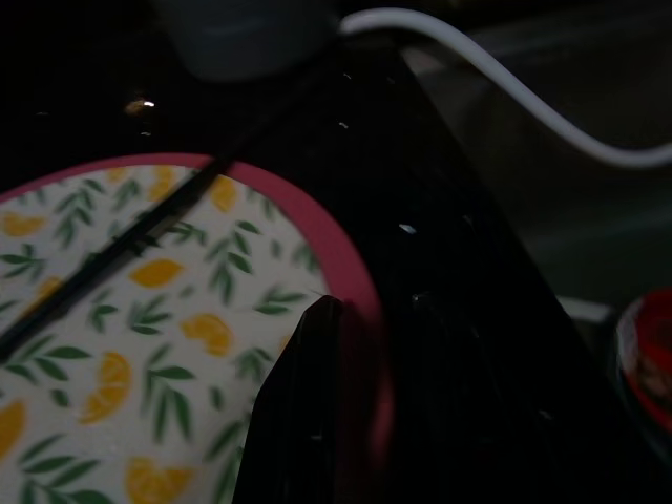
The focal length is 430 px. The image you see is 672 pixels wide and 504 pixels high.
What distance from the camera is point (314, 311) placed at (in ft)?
0.346

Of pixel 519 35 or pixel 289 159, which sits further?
pixel 519 35

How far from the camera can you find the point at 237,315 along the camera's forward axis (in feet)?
0.464

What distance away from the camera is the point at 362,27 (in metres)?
0.286

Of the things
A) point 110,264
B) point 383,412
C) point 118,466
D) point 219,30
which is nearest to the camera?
point 383,412

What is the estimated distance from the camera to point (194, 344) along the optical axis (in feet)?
0.453

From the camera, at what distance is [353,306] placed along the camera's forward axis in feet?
0.396

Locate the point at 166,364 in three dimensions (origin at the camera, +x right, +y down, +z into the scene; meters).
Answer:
(-0.055, 0.036, 0.135)

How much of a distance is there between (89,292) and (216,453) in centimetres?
8.2

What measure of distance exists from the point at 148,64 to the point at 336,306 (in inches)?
11.17

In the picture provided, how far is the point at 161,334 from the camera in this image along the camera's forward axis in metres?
0.142

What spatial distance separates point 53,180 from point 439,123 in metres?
0.184

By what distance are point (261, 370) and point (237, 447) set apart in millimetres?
22

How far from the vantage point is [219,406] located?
124 millimetres

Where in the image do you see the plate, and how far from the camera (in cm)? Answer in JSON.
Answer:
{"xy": [158, 316], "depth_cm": 14.7}

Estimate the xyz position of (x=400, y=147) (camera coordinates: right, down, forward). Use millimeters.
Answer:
(29, -50, 205)

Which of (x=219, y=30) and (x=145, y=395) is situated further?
(x=219, y=30)

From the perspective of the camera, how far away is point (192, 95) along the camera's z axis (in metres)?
0.269
